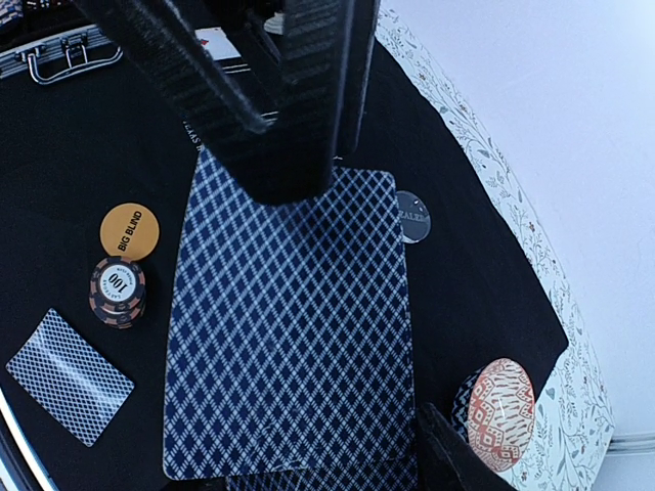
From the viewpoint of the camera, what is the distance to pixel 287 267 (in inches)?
3.30

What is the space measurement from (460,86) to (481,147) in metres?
0.14

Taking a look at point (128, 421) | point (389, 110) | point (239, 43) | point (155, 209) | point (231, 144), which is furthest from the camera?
point (389, 110)

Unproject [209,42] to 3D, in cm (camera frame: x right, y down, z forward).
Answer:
(-13.9, -23.3, 34.3)

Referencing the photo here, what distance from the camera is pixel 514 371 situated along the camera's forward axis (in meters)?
0.32

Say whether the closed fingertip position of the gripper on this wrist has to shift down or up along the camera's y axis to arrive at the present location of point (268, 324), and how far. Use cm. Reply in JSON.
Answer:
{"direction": "up", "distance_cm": 3.4}

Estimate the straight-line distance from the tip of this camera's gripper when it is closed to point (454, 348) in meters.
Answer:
0.30

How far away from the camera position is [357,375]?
8.0cm

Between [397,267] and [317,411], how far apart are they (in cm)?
4.4

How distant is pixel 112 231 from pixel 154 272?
4.7cm

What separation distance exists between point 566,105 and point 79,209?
2.098 feet

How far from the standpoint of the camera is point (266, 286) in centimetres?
8.0

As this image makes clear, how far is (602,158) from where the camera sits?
41.8 cm

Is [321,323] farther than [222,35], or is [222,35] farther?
[222,35]

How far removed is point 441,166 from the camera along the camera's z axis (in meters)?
0.45

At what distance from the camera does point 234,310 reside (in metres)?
0.07

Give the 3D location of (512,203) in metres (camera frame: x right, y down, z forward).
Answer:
(0.299, -0.066, 0.514)

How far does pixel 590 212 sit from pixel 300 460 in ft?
1.97

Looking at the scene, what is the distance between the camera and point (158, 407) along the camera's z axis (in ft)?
0.69

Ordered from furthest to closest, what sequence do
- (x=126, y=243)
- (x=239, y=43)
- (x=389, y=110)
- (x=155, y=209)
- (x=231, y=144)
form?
(x=389, y=110), (x=155, y=209), (x=126, y=243), (x=239, y=43), (x=231, y=144)

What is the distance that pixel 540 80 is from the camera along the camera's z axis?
1.473 feet

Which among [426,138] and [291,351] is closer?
[291,351]

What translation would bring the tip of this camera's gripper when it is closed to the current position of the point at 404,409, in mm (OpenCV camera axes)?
(18, -10, -13)

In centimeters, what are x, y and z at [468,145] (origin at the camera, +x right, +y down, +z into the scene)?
(22.0, -15.4, 50.7)

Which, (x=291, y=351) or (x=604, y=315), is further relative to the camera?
(x=604, y=315)

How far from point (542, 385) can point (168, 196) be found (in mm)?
523

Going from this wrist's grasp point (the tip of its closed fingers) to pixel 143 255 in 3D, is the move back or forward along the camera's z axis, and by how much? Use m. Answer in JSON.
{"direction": "forward", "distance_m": 0.149}
